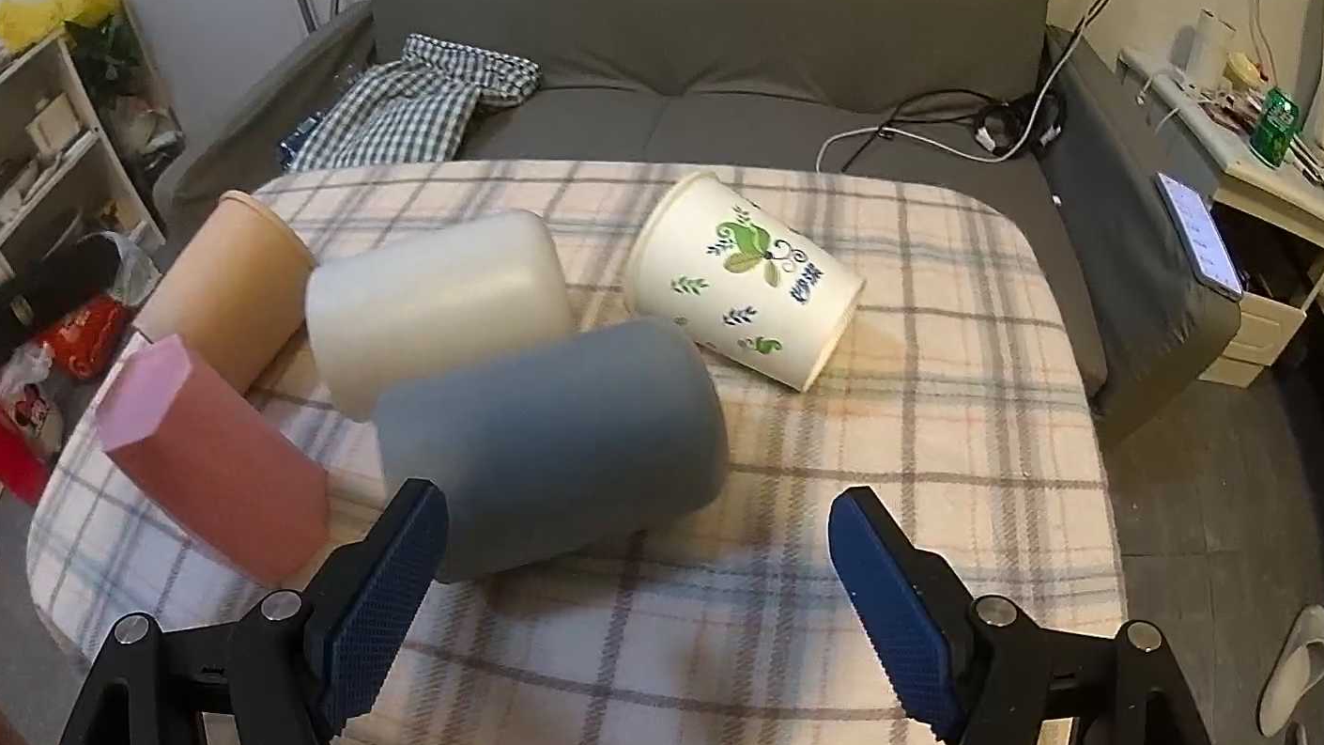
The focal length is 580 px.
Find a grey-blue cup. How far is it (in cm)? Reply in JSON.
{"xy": [547, 445], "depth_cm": 16.1}
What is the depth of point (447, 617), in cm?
18.5
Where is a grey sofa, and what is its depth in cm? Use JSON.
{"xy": [707, 13], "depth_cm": 77.3}
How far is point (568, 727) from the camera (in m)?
0.157
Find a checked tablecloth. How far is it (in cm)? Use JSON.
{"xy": [876, 455], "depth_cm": 21.6}
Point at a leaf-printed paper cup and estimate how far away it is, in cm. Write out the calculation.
Location: (745, 286)
Endpoints: (643, 228), (845, 329)
Apparent span = √((845 − 643)² + (329 − 228)²) = 226 px
True span ≈ 8.6 cm
Distance from the camera = focal length × true span ÷ apparent span = 580 × 8.6 ÷ 226 = 22.1 cm
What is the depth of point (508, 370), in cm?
17.5
